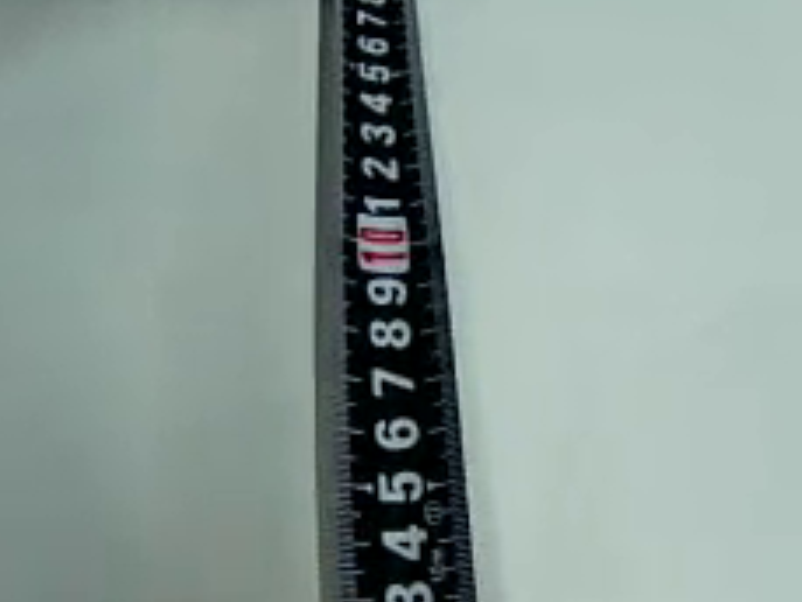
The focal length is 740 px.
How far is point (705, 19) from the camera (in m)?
0.19
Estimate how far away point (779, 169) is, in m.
0.17
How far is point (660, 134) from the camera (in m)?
0.17
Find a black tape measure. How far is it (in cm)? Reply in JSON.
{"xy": [408, 600], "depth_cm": 11.7}
